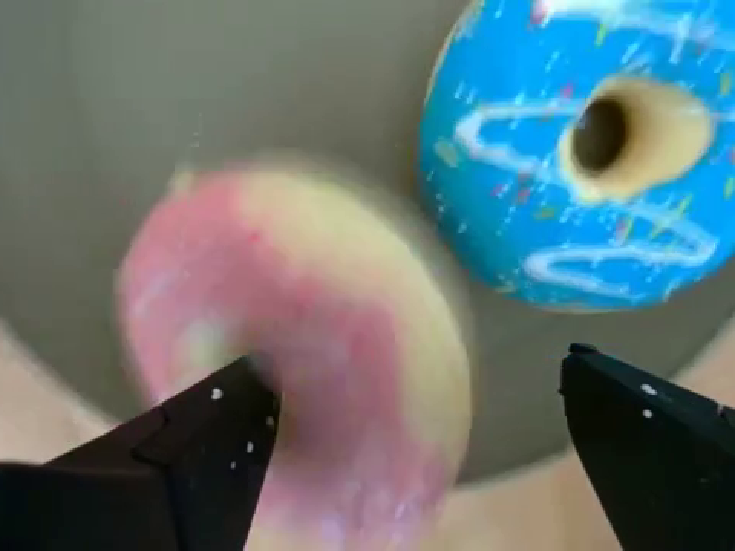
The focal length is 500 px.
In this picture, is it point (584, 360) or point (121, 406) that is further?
point (121, 406)

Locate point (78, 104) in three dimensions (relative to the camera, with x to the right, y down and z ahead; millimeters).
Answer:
(-64, -38, 111)

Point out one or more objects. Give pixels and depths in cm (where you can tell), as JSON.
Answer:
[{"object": "blue donut", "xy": [633, 130], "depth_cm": 10.8}, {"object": "pink donut", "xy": [310, 352]}, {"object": "grey plate", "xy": [111, 92], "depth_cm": 11.1}]

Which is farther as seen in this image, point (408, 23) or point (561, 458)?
point (561, 458)

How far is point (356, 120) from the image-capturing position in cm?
11.8

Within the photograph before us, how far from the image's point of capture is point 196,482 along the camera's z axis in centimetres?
6.6

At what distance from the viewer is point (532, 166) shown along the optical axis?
99mm

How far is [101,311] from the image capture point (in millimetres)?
131

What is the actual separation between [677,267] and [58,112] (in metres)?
0.146

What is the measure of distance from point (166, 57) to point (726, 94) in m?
0.118

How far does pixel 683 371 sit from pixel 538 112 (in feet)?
0.365

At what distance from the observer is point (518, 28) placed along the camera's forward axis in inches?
3.50

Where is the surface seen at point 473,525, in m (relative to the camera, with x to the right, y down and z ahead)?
(0.038, 0.090, 0.176)

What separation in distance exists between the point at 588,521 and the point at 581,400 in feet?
0.374

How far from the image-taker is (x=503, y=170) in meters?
0.100

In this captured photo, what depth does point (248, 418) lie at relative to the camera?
3.32 inches

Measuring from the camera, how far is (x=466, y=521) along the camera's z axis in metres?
0.175

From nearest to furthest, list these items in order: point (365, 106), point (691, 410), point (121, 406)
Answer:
1. point (691, 410)
2. point (365, 106)
3. point (121, 406)
